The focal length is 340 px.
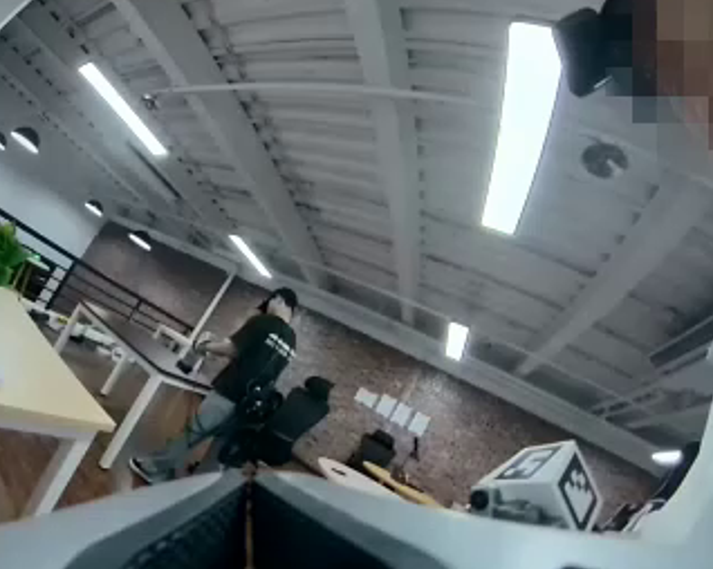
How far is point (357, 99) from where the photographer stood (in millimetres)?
2380

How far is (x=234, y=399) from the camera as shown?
2069 mm

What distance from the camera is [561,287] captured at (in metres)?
3.195

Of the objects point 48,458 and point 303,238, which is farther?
point 303,238

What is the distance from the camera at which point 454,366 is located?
496.9 cm

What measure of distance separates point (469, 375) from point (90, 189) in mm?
6872

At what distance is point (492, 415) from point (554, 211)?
3.275m

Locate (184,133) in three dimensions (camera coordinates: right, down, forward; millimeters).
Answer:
(-1961, -1889, 3554)

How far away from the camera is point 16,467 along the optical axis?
0.909 meters

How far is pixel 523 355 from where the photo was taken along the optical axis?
455.8 centimetres

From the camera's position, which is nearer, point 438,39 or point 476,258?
point 438,39

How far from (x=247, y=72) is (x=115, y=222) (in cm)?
404.5

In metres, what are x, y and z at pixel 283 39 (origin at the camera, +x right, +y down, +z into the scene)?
(-0.405, -1.720, 2.067)

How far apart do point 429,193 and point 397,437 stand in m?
3.262

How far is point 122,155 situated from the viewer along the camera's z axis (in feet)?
13.474

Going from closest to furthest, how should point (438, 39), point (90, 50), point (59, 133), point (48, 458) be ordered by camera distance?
1. point (48, 458)
2. point (438, 39)
3. point (90, 50)
4. point (59, 133)

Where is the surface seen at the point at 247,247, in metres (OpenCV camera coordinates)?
(-1.516, -0.545, 4.627)

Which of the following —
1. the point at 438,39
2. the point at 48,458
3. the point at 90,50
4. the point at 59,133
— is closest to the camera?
the point at 48,458

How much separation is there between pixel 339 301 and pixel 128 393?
3222 millimetres

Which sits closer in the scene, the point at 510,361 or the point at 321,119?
the point at 321,119

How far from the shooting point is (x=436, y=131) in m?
2.366

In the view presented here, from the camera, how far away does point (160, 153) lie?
9.648 ft

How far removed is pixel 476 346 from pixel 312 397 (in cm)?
289.0
